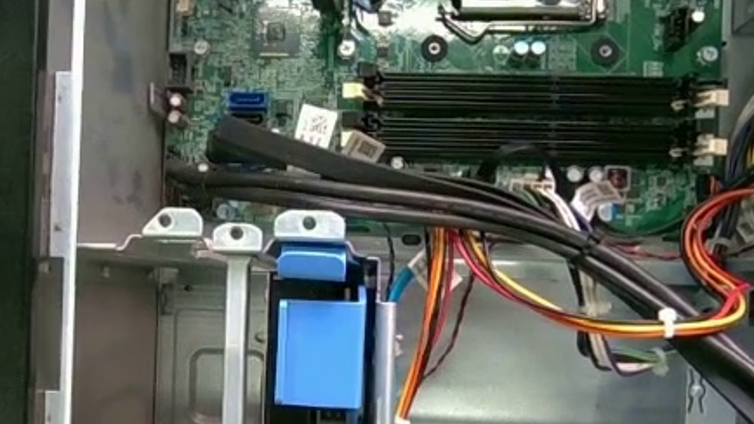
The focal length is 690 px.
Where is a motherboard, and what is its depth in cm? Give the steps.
Location: (489, 23)
Edges: (171, 35), (723, 52)
Size in the image = sqrt((723 - 171)**2 + (52 - 35)**2) = 552 px
Physical size ~ 24.3 cm
Depth = focal length * physical size / size in the image = 690 * 24.3 / 552 = 30.4 cm
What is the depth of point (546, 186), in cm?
28.0
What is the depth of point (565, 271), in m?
0.314
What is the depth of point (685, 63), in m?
0.298
